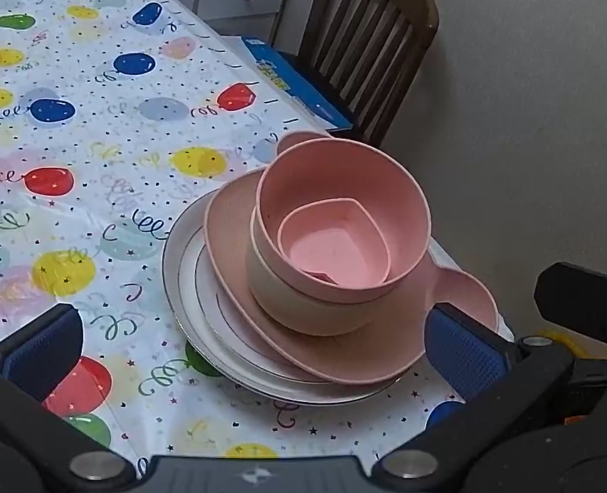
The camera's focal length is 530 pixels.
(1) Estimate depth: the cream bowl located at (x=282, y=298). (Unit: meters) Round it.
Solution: 0.33 m
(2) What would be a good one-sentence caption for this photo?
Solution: A stack of pink and white dishes sits on a table covered with a balloon-patterned cloth.
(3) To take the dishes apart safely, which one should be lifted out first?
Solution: The small dish nested inside the top bowl
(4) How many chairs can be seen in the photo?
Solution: One chair
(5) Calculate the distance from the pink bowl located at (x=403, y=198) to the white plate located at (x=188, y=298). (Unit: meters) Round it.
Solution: 0.16 m
